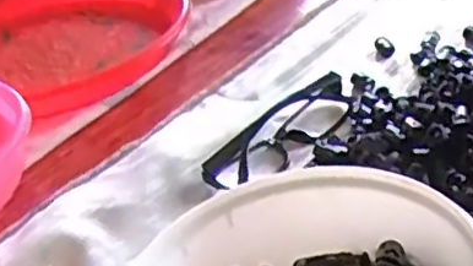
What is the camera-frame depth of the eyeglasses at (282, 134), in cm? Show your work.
Edges: (203, 182), (341, 78)
Physical span parallel to the image plane: about 12.2 cm
Span in pixels = sqrt((341 - 203)^2 + (182 - 78)^2) = 173 px
Focal length: about 720 px
Distance from the camera = focal length * physical span / span in pixels = 720 * 12.2 / 173 = 50.8 cm
